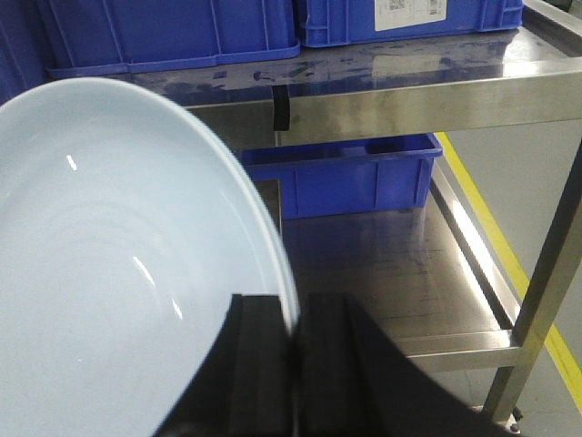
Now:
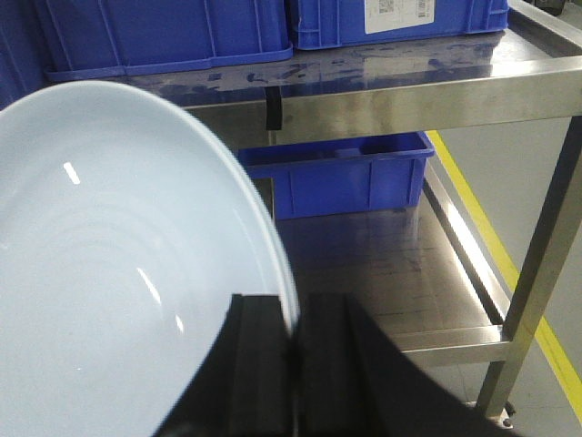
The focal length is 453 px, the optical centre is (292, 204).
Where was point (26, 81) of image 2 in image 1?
[27, 77]
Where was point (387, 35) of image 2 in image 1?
[397, 33]
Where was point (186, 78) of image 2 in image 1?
[191, 76]
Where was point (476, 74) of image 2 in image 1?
[490, 73]
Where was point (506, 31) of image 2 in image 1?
[519, 29]
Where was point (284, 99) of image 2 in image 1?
[291, 99]
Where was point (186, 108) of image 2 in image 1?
[190, 108]
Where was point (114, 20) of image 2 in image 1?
[117, 16]
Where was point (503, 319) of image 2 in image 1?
[512, 323]
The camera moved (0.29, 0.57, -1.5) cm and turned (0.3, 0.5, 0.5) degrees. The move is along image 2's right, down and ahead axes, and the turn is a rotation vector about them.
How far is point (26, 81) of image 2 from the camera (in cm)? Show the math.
In image 1: (27, 77)
Lens distortion: small
With the camera's turn undone = (27, 77) rotated by (-0.3, -0.5, -0.5) degrees = (21, 81)
Parallax in x = 21 - 26 = -5 px, too small to triangulate
Depth: about 60.8 cm
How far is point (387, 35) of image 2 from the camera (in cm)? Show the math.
In image 1: (397, 33)
Lens distortion: small
With the camera's turn undone = (397, 33) rotated by (-0.3, -0.5, -0.5) degrees = (391, 35)
Parallax in x = 391 - 387 = 4 px, too small to triangulate
Depth: about 67.8 cm
